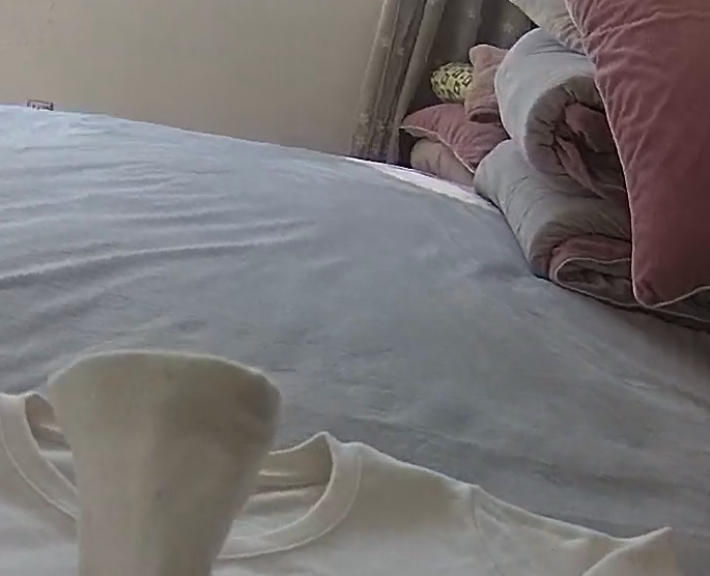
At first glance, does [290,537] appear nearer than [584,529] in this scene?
Yes

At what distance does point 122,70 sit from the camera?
7.485ft

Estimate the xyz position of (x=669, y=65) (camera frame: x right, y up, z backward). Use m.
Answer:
(0.343, 0.248, -0.766)

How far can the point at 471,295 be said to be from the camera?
0.709 m

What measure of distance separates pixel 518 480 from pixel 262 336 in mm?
188

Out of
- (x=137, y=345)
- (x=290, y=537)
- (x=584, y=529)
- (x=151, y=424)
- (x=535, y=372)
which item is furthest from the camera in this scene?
(x=535, y=372)

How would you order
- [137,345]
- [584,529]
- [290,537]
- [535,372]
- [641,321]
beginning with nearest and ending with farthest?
[290,537]
[584,529]
[137,345]
[535,372]
[641,321]

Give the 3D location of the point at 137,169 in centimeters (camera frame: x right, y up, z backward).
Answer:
(-25.6, 14.9, -91.3)

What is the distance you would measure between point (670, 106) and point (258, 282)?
1.557 ft

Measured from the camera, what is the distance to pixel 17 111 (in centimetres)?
128.0

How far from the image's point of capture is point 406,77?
87.67 inches

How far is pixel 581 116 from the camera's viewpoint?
0.885 metres

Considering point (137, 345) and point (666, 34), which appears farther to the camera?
point (666, 34)

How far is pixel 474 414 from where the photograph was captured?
46.0 centimetres

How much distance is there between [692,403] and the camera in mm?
599

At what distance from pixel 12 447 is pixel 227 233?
46.2cm

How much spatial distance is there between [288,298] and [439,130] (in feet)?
4.864

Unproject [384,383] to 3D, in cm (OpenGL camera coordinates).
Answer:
(1.8, -5.7, -47.0)

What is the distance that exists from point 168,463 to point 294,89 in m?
2.321

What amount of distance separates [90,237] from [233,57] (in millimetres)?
1840

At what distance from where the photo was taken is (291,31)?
7.606 ft

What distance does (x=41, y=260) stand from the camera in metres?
0.530

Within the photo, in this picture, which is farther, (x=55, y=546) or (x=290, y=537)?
(x=290, y=537)
